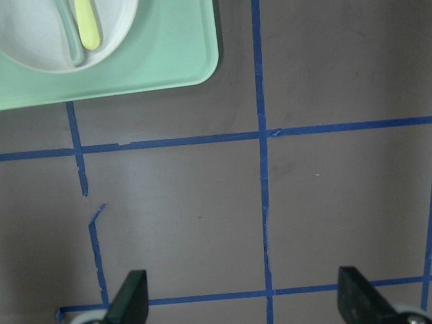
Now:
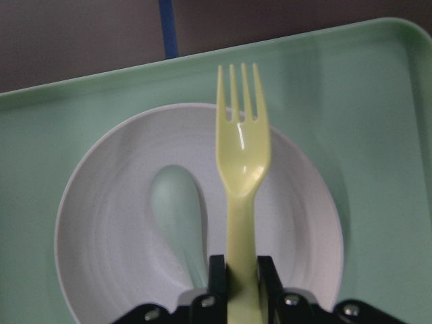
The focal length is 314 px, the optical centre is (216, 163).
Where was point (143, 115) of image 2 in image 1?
out of view
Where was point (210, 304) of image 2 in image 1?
on the gripper
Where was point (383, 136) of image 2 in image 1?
out of view
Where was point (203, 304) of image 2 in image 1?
on the gripper
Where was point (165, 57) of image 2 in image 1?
out of view
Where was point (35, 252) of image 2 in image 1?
out of view
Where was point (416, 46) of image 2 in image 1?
out of view
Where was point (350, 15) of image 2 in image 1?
out of view
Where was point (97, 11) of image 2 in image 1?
out of view
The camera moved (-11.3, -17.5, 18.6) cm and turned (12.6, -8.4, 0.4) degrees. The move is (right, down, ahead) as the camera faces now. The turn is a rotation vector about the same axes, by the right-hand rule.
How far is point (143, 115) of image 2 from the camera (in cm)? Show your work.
In image 1: out of view, so can't triangulate
Estimated depth ≈ 20.9 cm
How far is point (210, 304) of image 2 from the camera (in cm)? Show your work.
In image 1: it moves with the camera, so can't triangulate
Estimated depth ≈ 11.1 cm
